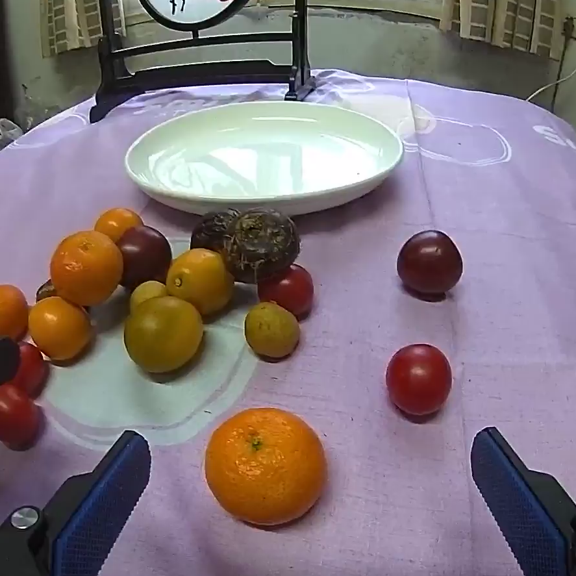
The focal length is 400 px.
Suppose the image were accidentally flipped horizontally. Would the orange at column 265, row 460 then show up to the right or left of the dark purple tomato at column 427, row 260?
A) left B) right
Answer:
B
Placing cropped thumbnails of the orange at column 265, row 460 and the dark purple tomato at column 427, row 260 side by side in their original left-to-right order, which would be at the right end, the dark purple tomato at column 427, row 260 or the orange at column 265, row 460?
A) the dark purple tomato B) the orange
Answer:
A
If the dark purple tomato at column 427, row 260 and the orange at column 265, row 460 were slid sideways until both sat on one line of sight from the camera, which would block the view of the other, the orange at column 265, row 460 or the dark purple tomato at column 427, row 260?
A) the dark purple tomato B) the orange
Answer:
B
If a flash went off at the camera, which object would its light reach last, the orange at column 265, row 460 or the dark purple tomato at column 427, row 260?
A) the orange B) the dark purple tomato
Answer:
B
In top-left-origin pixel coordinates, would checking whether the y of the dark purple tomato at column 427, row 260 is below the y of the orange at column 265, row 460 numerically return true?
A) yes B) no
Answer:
A
